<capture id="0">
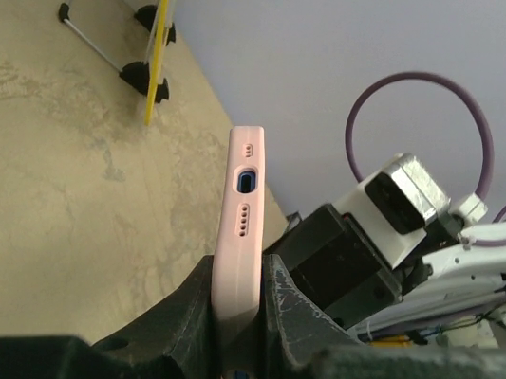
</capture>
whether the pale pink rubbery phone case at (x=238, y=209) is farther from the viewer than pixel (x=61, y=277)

No

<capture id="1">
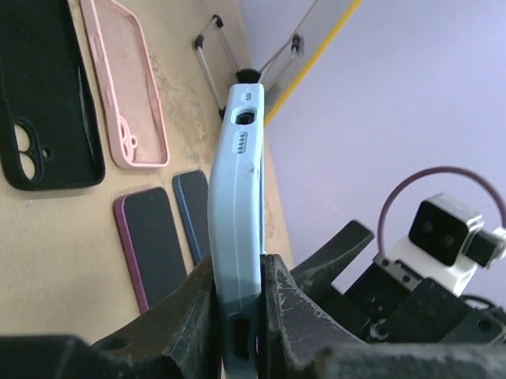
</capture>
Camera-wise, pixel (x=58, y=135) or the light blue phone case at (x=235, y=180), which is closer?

light blue phone case at (x=235, y=180)

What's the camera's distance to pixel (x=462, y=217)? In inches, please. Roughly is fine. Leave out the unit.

11

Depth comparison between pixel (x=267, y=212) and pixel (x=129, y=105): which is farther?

pixel (x=267, y=212)

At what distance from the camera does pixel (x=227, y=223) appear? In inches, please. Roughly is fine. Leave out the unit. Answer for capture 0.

4

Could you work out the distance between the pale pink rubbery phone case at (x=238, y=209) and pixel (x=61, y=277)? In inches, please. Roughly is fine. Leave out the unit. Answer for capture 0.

13

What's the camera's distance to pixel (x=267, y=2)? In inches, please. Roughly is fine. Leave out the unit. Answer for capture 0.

29

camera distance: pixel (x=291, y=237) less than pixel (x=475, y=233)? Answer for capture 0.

Yes

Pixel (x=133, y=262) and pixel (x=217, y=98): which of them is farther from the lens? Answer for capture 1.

pixel (x=217, y=98)

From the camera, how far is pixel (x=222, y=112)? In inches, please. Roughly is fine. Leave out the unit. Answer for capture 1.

23

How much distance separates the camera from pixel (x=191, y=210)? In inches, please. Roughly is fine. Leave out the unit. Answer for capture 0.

23

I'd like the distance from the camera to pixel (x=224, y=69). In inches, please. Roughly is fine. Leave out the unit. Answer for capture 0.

31

